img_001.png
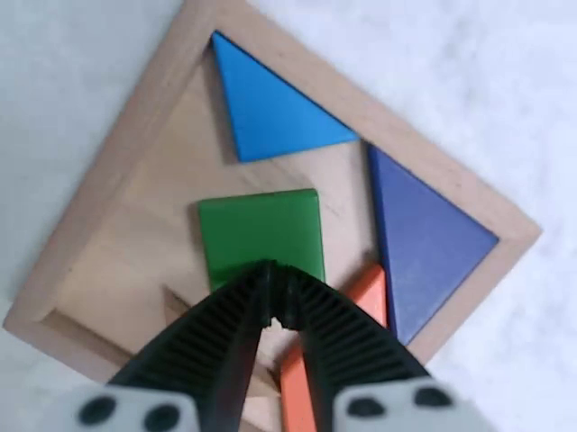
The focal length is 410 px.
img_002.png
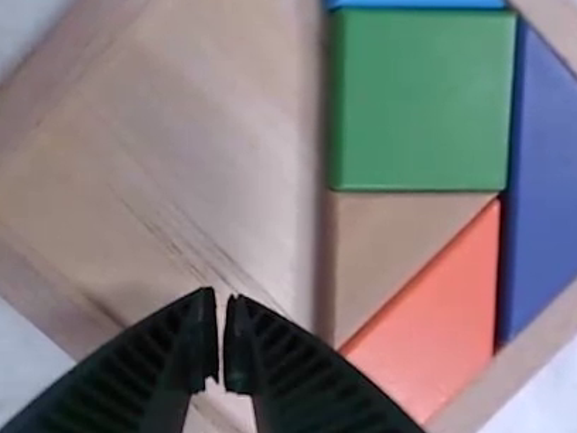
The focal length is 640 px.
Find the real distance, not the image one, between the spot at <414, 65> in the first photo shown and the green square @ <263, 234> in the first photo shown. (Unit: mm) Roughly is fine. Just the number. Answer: 64
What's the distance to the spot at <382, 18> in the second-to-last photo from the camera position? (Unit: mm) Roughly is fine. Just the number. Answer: 110
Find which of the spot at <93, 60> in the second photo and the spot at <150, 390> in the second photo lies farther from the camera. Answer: spot at <93, 60> in the second photo
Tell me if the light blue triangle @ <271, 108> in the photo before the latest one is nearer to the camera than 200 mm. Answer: yep
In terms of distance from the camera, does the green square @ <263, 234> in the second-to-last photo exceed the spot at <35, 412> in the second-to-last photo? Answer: nope
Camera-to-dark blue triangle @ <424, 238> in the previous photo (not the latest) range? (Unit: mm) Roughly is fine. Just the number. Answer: 118
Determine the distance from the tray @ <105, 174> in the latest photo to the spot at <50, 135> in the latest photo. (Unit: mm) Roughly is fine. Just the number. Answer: 13
